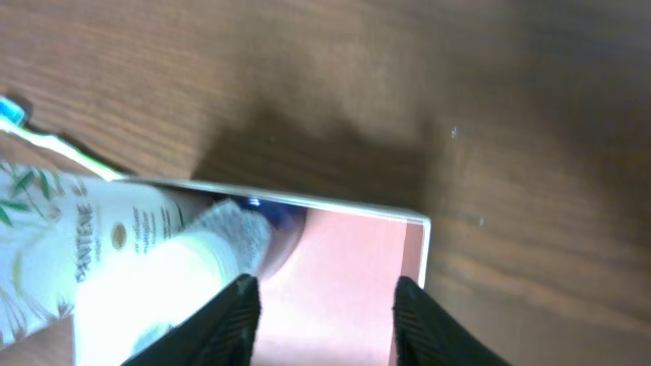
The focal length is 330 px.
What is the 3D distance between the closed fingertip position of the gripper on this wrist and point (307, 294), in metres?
0.185

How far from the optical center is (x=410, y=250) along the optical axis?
25.9cm

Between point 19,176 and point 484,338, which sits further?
point 484,338

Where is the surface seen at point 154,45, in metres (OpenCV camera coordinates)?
(-0.153, -0.124, 0.298)

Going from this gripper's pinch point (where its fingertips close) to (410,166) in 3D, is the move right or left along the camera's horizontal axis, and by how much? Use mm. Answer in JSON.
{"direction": "right", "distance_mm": 70}

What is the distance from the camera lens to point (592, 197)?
0.243 meters

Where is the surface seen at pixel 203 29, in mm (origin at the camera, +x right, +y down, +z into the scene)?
(-105, -134, 291)

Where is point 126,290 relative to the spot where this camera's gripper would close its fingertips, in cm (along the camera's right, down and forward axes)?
(-8.5, 1.2, 4.7)

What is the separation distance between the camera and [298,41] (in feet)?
0.915

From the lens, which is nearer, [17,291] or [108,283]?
[17,291]

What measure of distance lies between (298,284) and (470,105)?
0.199 metres

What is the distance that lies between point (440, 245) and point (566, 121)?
0.133 metres

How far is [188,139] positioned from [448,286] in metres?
0.248

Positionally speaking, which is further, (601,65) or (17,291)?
(601,65)

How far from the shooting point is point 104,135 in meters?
0.302

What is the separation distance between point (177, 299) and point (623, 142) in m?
0.313

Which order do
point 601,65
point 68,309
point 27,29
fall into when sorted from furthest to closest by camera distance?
point 27,29 > point 601,65 > point 68,309

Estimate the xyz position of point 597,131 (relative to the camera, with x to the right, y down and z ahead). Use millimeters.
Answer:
(206, -37, 244)

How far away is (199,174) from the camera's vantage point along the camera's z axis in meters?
0.287

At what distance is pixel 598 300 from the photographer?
24.0 centimetres

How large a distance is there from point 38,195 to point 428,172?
23.6cm

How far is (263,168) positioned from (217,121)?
0.194ft

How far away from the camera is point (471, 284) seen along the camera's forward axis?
0.831 ft

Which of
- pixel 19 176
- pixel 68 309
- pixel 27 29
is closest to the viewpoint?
pixel 19 176

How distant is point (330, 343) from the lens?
265 millimetres

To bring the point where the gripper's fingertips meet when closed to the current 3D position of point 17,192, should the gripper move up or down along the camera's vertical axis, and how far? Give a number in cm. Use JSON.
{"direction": "up", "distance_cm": 3.1}

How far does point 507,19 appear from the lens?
0.256m
